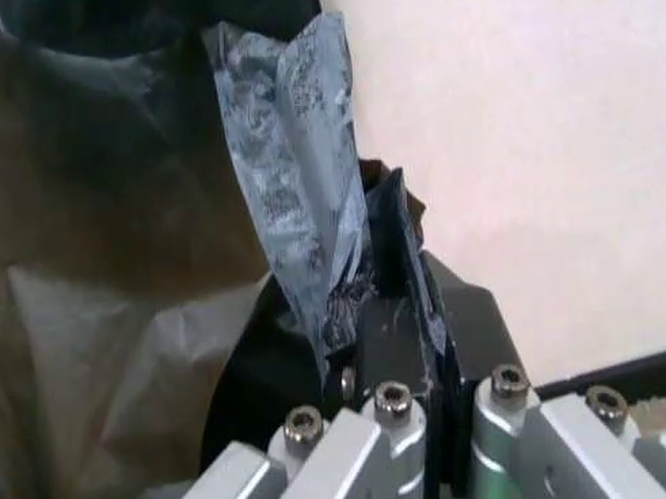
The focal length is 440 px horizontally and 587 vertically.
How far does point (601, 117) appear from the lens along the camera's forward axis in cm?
38.4

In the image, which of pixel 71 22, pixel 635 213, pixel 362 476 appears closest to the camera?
pixel 362 476

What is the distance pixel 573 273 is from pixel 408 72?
0.789ft

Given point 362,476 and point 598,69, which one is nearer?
point 362,476

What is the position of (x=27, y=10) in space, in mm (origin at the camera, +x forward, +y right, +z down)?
(332, -215, -126)

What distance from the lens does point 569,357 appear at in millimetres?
493

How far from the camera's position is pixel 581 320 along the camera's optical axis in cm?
47.2

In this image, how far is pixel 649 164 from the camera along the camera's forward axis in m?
0.396

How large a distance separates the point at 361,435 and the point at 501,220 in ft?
1.305

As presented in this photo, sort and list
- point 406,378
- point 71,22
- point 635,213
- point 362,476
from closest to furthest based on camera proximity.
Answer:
point 362,476, point 406,378, point 71,22, point 635,213

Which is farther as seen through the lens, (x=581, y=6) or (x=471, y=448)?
(x=581, y=6)

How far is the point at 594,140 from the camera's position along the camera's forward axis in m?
0.393

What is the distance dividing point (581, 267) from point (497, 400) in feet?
1.403

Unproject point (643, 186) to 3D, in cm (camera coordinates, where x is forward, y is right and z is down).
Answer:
(40.5, 30.2, -4.6)

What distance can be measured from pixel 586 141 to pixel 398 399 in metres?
0.391

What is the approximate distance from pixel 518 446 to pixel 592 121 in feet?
1.259

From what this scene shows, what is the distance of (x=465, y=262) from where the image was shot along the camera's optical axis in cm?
45.7

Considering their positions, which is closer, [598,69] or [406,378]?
[406,378]

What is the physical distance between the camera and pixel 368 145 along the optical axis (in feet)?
1.375

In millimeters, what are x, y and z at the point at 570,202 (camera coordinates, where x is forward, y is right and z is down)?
(419, 235, -35)

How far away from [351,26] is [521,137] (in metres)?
0.172

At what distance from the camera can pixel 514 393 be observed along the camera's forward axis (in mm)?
84

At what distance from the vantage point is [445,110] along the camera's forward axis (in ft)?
1.305
